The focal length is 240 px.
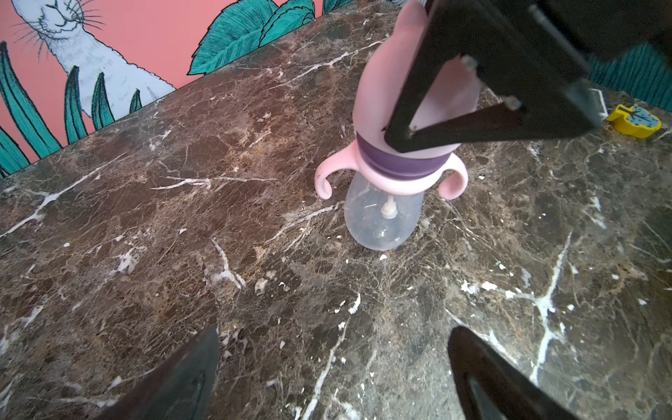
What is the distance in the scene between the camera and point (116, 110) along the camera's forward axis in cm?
41.3

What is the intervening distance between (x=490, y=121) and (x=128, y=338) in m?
0.332

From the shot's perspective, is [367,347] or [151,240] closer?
[367,347]

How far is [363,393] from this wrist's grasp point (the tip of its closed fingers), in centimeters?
15.6

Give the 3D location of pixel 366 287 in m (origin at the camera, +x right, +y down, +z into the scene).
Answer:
(0.039, 0.084, 0.250)

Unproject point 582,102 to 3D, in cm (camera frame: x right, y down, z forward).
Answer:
(7.6, -2.9, 7.1)

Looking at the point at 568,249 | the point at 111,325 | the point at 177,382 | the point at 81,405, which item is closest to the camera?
the point at 177,382

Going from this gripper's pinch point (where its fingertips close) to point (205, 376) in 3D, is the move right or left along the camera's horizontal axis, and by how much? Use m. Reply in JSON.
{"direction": "left", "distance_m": 0.045}

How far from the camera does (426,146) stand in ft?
0.401

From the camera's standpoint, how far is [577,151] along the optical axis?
335 millimetres

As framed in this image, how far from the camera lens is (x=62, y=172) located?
334 mm

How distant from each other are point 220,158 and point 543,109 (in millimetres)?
353

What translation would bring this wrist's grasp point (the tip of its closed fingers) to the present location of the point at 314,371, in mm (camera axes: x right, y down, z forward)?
(-15, 92, 119)

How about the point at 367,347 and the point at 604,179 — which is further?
the point at 604,179

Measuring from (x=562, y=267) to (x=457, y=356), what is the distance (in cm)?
26.2

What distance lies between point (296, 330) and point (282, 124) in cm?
27.8

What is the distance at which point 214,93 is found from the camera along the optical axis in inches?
16.40

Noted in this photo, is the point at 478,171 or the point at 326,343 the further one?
the point at 478,171

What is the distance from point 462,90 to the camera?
11.5 centimetres

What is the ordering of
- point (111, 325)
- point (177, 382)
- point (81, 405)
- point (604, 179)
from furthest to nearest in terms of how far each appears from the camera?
point (604, 179) → point (111, 325) → point (81, 405) → point (177, 382)

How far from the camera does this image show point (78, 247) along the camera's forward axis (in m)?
0.277

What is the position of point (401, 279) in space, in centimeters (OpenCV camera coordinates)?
(7.7, 7.6, 25.3)

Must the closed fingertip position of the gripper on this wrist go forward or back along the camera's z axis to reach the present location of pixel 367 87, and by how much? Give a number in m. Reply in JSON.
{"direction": "forward", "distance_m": 0.041}

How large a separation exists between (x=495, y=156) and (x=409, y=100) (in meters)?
0.308

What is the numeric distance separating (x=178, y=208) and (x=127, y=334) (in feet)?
0.442

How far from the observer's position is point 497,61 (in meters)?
0.069

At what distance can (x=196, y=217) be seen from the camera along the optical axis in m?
0.295
